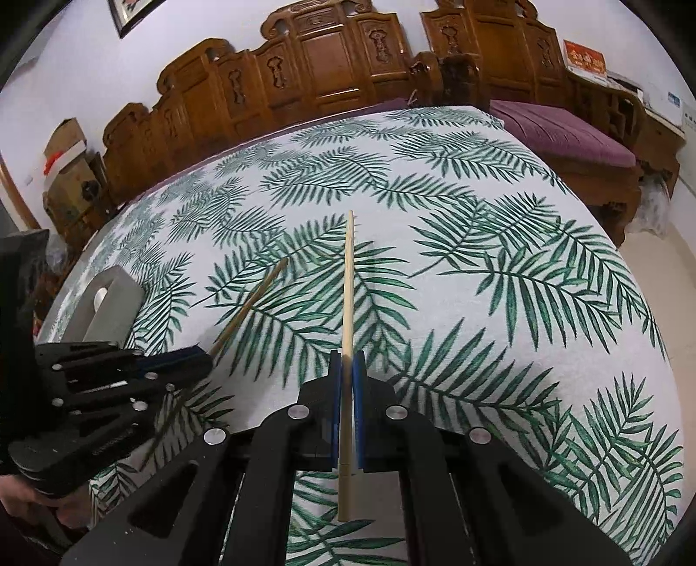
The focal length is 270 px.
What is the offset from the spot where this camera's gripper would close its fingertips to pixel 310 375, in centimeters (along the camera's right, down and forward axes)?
(-2.4, 1.6, 3.6)

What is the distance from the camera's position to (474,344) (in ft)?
0.489

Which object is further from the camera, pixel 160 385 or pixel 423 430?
pixel 160 385

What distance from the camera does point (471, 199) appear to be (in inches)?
9.26

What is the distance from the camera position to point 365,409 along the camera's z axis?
0.083 m

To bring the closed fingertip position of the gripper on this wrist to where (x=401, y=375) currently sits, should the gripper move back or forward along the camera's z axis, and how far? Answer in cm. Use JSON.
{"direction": "forward", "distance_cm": 2.2}

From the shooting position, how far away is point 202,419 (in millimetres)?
159

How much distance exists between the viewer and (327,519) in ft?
0.347

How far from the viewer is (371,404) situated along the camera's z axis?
0.281ft

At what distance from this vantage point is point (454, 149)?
313mm

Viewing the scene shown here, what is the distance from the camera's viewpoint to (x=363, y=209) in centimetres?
26.3

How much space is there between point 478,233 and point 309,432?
204mm

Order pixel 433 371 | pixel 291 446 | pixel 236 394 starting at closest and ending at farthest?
pixel 291 446 → pixel 433 371 → pixel 236 394

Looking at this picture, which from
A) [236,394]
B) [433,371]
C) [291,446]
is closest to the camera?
[291,446]

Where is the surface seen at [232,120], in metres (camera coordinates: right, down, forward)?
(-0.576, -0.870, 1.055)

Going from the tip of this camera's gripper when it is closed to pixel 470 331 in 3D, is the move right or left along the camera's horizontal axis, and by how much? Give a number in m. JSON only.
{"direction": "right", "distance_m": 0.077}

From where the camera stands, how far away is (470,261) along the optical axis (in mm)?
190

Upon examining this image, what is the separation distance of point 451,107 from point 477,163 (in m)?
0.321

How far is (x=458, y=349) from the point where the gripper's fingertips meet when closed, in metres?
0.070

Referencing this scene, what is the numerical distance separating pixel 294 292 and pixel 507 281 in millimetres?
166

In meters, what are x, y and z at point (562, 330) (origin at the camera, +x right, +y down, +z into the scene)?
(0.144, 0.025, 0.134)

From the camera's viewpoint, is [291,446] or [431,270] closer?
[291,446]

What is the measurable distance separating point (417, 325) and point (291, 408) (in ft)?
0.362

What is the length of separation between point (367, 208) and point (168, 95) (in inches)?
63.31

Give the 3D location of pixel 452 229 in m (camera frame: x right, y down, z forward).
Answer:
(0.091, -0.055, 0.214)

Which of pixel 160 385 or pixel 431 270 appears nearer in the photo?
pixel 160 385

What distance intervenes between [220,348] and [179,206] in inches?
16.65
